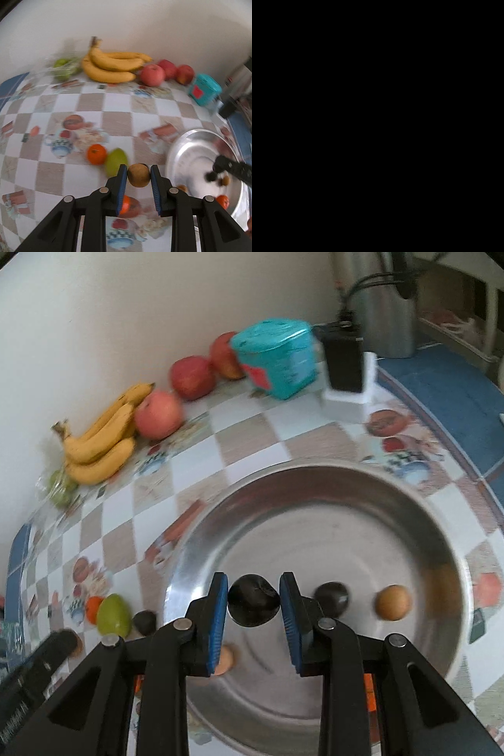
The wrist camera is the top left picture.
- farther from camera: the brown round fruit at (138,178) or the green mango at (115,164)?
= green mango
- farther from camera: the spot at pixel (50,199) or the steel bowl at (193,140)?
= steel bowl at (193,140)
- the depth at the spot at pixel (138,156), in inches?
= 8.7
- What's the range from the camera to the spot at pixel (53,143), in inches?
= 8.5
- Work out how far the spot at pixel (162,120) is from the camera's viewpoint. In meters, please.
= 0.275
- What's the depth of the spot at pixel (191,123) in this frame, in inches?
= 11.1
